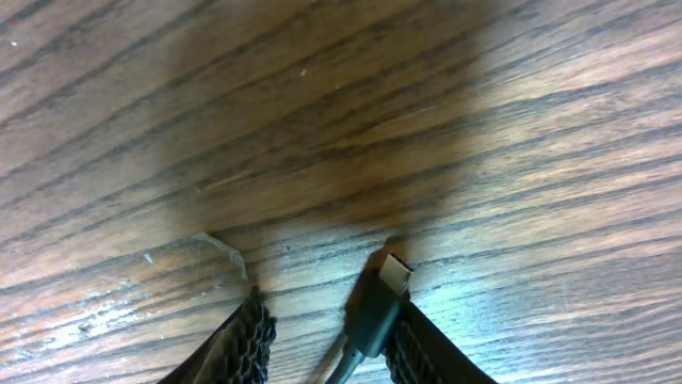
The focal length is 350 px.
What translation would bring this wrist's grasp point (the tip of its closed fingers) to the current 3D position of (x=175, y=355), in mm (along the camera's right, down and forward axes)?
(-50, 17, 12)

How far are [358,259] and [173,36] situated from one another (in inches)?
2.58

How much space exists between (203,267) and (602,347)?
119 millimetres

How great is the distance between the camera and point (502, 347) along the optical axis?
10.3 cm

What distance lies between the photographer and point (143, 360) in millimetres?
108

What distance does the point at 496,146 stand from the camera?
7.7 centimetres

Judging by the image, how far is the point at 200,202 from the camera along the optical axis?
0.084 metres

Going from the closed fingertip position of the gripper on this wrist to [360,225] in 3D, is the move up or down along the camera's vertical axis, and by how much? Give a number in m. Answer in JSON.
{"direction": "up", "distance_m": 0.026}

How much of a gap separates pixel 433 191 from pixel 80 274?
0.096 m

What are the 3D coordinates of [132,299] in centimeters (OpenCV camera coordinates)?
(-5.8, 3.1, 9.7)

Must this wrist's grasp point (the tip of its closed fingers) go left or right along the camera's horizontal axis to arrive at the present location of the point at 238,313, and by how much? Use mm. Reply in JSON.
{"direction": "left", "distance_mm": 26}

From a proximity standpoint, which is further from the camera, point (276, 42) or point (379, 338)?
point (379, 338)

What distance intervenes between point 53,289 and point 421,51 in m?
0.115

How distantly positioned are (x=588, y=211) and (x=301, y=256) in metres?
0.072

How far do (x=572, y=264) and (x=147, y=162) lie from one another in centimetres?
10.9

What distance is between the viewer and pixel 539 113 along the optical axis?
0.074 m

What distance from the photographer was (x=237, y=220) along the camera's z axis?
0.086m

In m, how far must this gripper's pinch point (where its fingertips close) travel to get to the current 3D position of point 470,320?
0.039

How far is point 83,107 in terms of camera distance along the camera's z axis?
0.074 m

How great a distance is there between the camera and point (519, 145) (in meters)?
0.077

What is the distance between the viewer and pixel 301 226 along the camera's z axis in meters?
0.086

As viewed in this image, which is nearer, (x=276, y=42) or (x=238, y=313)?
(x=276, y=42)

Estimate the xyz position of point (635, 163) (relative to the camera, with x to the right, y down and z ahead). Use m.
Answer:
(0.068, -0.006, 0.078)

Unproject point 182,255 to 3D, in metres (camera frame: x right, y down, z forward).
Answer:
(-0.041, 0.017, 0.090)
